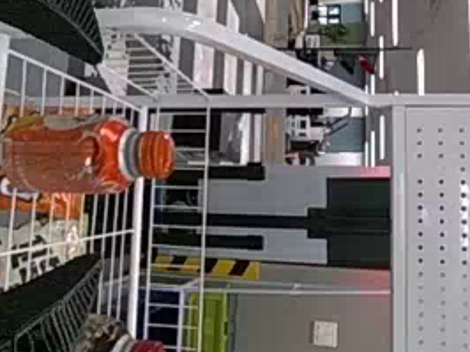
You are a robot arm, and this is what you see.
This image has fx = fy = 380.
The length of the orange bottle is about 13.3cm.
The true width of the orange bottle is 6.1cm.
